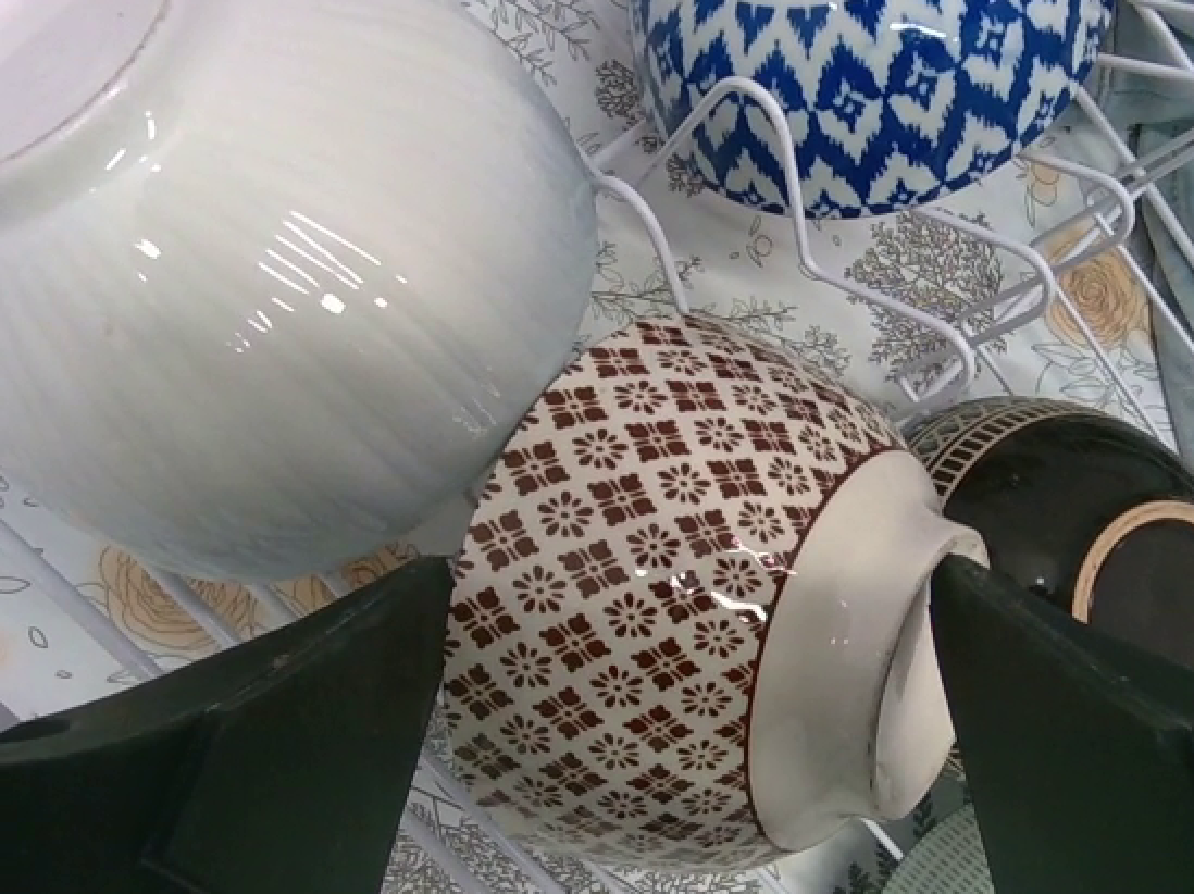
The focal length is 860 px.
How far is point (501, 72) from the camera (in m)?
0.139
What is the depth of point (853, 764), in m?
0.136
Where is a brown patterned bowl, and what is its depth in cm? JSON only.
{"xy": [692, 664], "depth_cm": 13.0}
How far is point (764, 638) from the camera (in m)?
0.130
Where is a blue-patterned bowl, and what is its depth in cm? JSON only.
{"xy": [921, 55], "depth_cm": 16.5}
